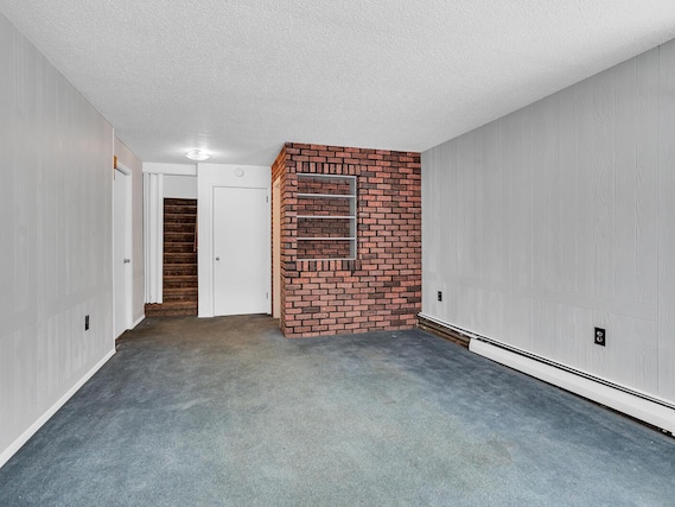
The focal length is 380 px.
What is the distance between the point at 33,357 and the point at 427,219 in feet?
13.8

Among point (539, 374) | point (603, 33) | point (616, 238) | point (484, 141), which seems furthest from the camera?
point (484, 141)

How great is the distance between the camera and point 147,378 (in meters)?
3.36

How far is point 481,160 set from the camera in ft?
13.4

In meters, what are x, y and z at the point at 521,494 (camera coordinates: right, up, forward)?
(0.84, -1.10, 1.72)

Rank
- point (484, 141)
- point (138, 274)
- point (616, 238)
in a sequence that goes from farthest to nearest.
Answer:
point (138, 274), point (484, 141), point (616, 238)

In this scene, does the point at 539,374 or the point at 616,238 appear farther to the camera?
the point at 539,374

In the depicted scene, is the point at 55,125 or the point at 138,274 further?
the point at 138,274

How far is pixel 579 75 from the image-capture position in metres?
2.79

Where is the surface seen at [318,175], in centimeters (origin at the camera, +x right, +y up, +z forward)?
(-23, 99, 484)

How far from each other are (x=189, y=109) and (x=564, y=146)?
3.27 m

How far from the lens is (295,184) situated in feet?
15.6

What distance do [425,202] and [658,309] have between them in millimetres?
3087

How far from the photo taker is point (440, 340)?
454 centimetres

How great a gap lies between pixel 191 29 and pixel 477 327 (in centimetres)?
368

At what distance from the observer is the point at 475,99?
10.8ft

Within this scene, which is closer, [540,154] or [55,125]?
[55,125]

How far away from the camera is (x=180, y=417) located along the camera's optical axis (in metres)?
2.58

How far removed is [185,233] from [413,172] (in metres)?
4.16

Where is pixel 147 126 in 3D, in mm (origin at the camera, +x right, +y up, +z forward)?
(-1989, 1335, 4105)

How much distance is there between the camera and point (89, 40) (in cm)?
238

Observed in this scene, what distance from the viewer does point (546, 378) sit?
308 centimetres

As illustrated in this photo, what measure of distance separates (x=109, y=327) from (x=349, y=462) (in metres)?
3.13
